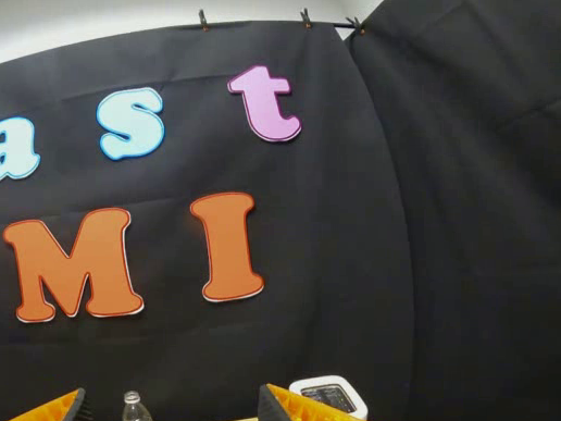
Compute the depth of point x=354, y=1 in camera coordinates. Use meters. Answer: approximately 1.324 meters
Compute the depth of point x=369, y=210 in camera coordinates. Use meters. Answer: approximately 1.009 meters
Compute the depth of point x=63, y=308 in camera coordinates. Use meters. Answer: approximately 0.747 meters
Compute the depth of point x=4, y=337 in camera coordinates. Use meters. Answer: approximately 0.677 meters
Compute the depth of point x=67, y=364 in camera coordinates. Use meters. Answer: approximately 0.725 meters
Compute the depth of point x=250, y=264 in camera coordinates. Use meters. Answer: approximately 0.918 meters
